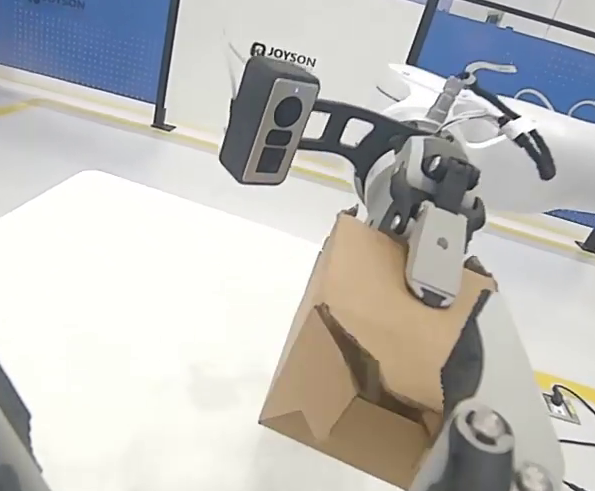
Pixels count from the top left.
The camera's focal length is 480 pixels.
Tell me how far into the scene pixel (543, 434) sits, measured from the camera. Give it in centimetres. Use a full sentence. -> The distance between the lens and pixel (543, 434) is 9.0cm.
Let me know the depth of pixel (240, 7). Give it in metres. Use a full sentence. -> The range from the camera to pixel (240, 7) is 2.822m.
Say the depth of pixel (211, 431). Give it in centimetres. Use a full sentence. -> Pixel (211, 431) sits 36.3cm from the camera.
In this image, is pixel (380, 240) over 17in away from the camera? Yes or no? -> no
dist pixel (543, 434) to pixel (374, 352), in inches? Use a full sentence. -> The actual distance between pixel (543, 434) and pixel (374, 352) is close to 3.6in.
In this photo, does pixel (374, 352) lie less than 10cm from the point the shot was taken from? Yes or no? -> no
